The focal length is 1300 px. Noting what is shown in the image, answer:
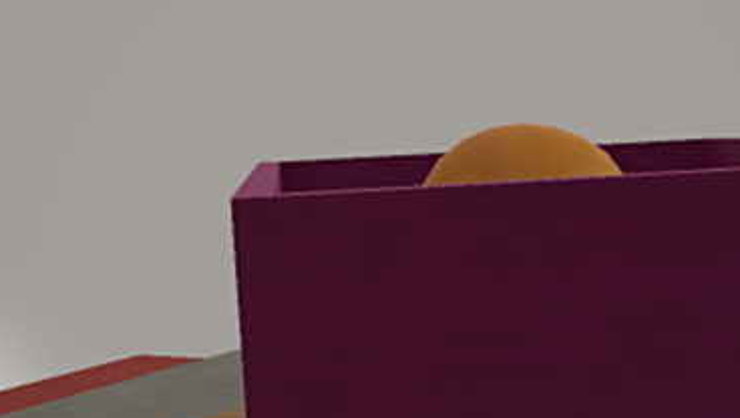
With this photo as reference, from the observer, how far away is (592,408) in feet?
0.867

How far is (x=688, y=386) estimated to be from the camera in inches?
10.44

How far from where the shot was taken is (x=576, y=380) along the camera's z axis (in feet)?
0.865

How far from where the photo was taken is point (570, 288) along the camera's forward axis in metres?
0.262

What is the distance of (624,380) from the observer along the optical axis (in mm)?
264

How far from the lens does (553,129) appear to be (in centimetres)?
36.9

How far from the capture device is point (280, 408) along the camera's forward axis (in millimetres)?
260

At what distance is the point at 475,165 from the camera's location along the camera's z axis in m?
0.357
